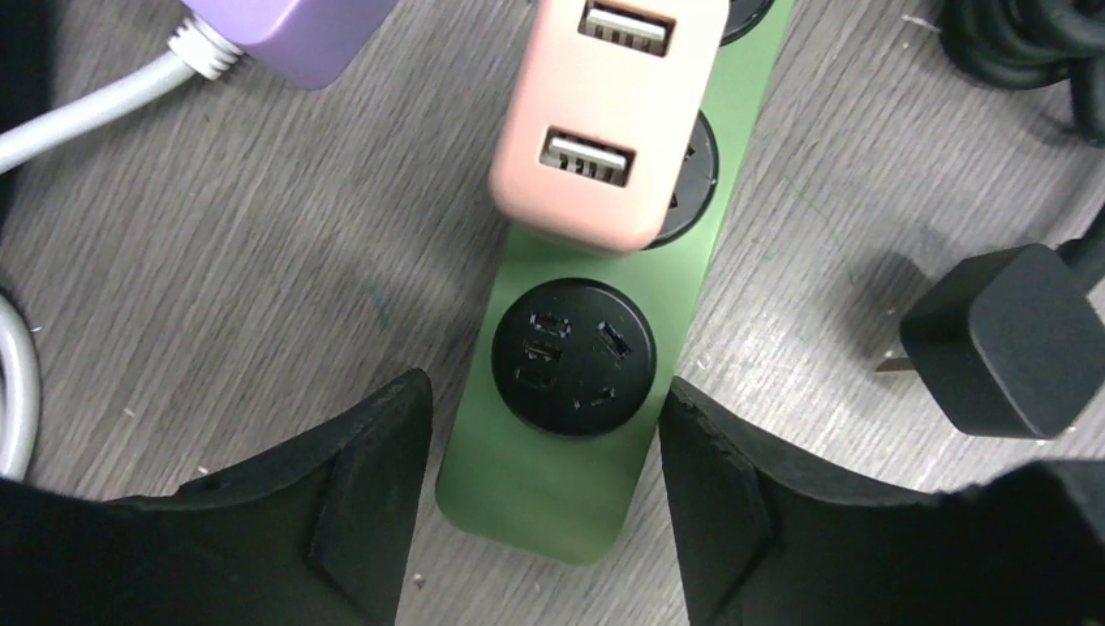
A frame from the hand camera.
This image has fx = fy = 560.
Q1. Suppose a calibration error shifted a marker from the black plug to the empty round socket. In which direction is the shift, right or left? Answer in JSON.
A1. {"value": "left"}

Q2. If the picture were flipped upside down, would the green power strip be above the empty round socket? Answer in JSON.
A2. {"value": "yes"}

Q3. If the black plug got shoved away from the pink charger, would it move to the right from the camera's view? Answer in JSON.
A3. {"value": "yes"}

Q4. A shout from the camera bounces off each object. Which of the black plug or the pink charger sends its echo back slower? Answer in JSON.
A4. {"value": "the black plug"}

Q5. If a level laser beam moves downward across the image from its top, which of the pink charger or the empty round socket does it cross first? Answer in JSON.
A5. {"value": "the pink charger"}

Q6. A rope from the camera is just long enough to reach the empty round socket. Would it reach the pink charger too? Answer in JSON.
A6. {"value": "yes"}

